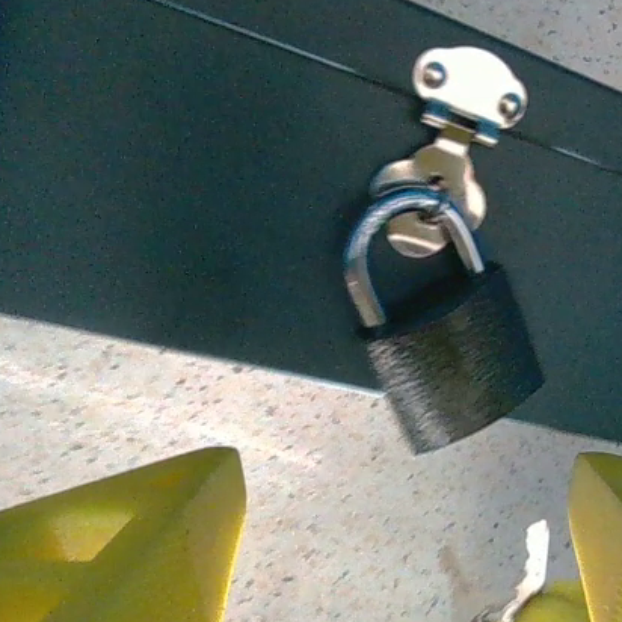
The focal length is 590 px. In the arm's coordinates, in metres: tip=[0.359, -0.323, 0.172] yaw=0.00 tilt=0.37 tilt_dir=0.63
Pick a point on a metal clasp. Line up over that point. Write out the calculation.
Metal clasp: at (468, 89)
Spot straight below the gripper: (359, 392)
Offset right in the picture: about 0.021 m
Offset up in the picture: about 0.060 m
Picture right, in the arm's axes = (cos(yaw), sin(yaw)) = (cos(0.00), sin(0.00)) = (1.000, 0.000)
Picture up, in the arm's axes = (-sin(yaw), cos(yaw)) = (0.000, 1.000)
Move = offset right * picture right + offset up * picture up = 0.021 * (1.000, 0.000) + 0.060 * (0.000, 1.000) = (0.021, 0.060) m
Goal = tip + move = (0.359, -0.323) + (0.021, 0.060) = (0.380, -0.263) m
Distance to move = sqrt(0.021^2 + 0.060^2) = 0.064 m
Lined up before the move (within 0.02 m)? 0.064 >= 0.02, so no
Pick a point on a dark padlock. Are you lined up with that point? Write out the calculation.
Dark padlock: at (458, 349)
Spot straight below the gripper: (359, 392)
Offset right in the picture: about 0.016 m
Offset up in the picture: about 0.013 m
Picture right, in the arm's axes = (cos(yaw), sin(yaw)) = (cos(0.00), sin(0.00)) = (1.000, 0.000)
Picture up, in the arm's axes = (-sin(yaw), cos(yaw)) = (0.000, 1.000)
Move = offset right * picture right + offset up * picture up = 0.016 * (1.000, 0.000) + 0.013 * (0.000, 1.000) = (0.016, 0.013) m
Goal = tip + move = (0.359, -0.323) + (0.016, 0.013) = (0.375, -0.310) m
Distance to move = sqrt(0.016^2 + 0.013^2) = 0.021 m
Lined up (within 0.02 m)? 0.021 >= 0.02, so no
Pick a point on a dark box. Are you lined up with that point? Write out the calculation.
Dark box: at (187, 177)
Spot straight below the gripper: (359, 392)
Offset right in the picture: about -0.030 m
Offset up in the picture: about 0.045 m
Picture right, in the arm's axes = (cos(yaw), sin(yaw)) = (cos(0.00), sin(0.00)) = (1.000, 0.000)
Picture up, in the arm's axes = (-sin(yaw), cos(yaw)) = (0.000, 1.000)
Move = offset right * picture right + offset up * picture up = -0.030 * (1.000, 0.000) + 0.045 * (0.000, 1.000) = (-0.030, 0.045) m
Goal = tip + move = (0.359, -0.323) + (-0.030, 0.045) = (0.329, -0.278) m
Distance to move = sqrt((-0.030)^2 + 0.045^2) = 0.054 m
Lined up (within 0.02 m)? 0.054 >= 0.02, so no
